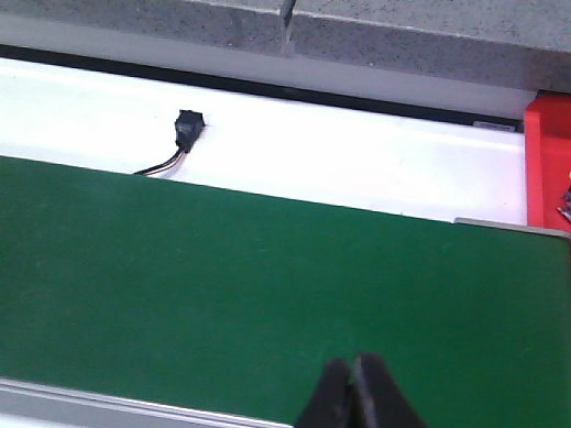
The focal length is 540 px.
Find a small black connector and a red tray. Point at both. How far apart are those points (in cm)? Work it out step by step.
Small black connector: pixel (189, 123), depth ~ 48.2 cm
Red tray: pixel (566, 127), depth ~ 49.0 cm
Gap in the image plane ~ 33.6 cm
Depth gap = 49.0 - 48.2 = 0.8 cm
Total distance = sqrt(gap in the image plane**2 + depth gap**2) = sqrt(33.6**2 + 0.8**2) = 33.6 cm
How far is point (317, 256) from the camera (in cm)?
33.8
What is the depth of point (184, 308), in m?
0.314
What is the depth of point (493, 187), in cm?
47.2
